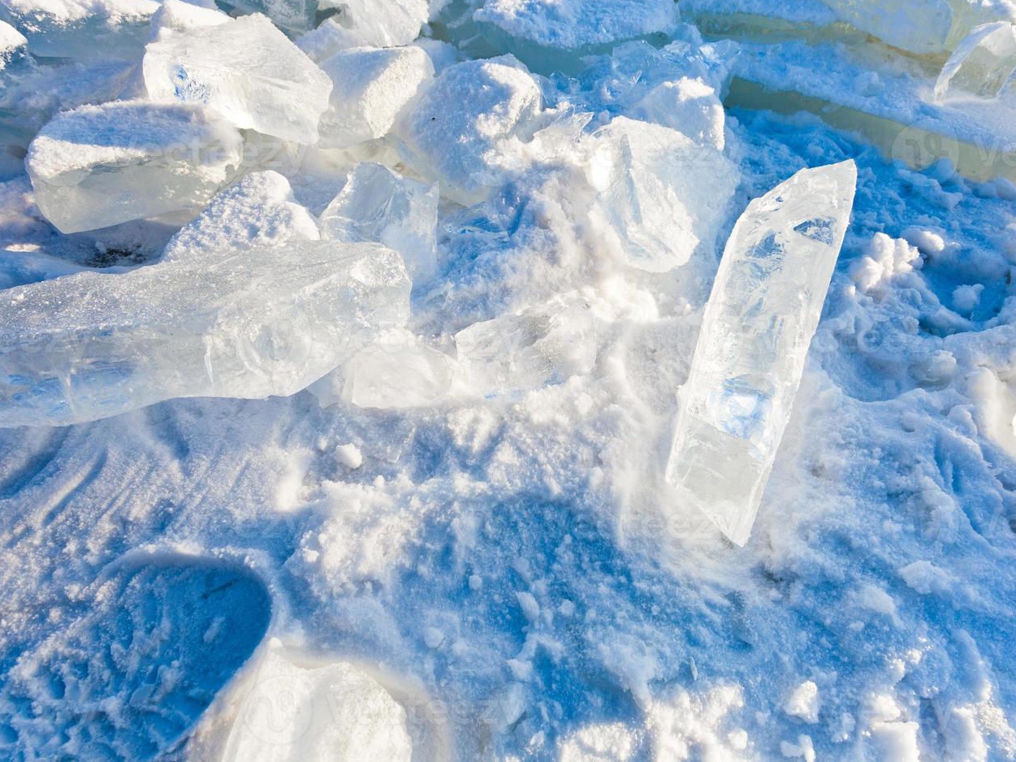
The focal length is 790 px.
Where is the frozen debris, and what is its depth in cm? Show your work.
Pixel: (758, 344)
Edges: (705, 512), (816, 168)
Span in the image = √((816 - 705)² + (512 - 168)²) = 361 px
Real span ≈ 44.0 cm
Distance from the camera = focal length · real span / span in the image = 790 · 44.0 / 361 = 96.3 cm
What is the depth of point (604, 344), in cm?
111.2
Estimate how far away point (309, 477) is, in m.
0.97
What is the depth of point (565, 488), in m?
0.94
